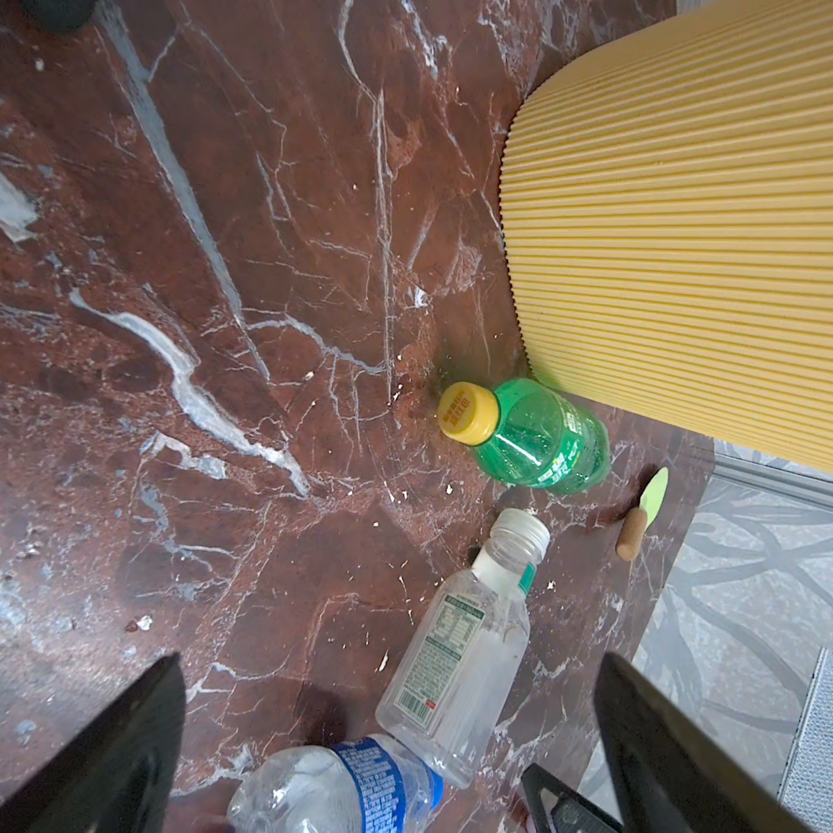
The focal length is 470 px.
Input: If you measured both the green bottle and the yellow cap at 467,409, which would turn out narrower?
Output: yellow cap
Input: i need to know: does the green bottle go farther from the camera or closer to the camera when it's moved to the yellow lattice bin at 781,175?
Output: closer
Input: Pretend the robot grabs the yellow lattice bin at 781,175 and brings it to the green bottle. Does the gripper carry it left or right in the frame?
Output: left
Input: From the green bottle at 541,441 to the yellow cap at 467,409: what is the 3D move in camera-relative left/right, up/down and forward/back? [meters] Round it.
Output: left 0.05, up 0.02, back 0.02
Input: Quick one: in the image, is the yellow lattice bin at 781,175 down or up from the green bottle?
Output: up
